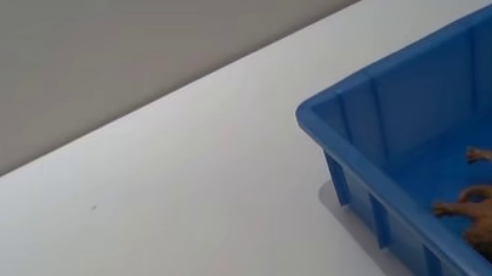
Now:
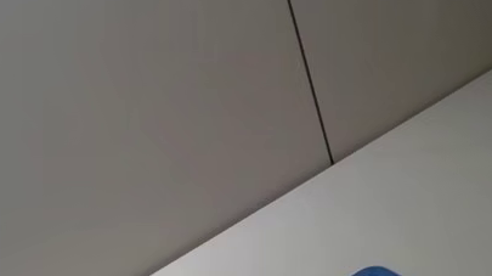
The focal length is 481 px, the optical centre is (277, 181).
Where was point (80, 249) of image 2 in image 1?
[204, 11]
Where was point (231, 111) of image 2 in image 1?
out of view
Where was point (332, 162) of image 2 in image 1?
out of view
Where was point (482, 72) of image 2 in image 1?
out of view
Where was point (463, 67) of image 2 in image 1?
out of view
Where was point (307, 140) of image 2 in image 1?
out of view
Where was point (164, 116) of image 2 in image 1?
out of view
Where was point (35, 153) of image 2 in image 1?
out of view
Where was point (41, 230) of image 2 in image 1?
out of view
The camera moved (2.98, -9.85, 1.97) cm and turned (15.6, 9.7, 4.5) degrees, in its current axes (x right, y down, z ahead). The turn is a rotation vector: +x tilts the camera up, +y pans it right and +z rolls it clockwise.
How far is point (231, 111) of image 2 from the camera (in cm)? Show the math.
Same point in image 1: out of view, so can't triangulate
Depth ≈ 54.1 cm
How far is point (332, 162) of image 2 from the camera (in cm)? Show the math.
Same point in image 1: out of view, so can't triangulate
Depth ≈ 64.2 cm
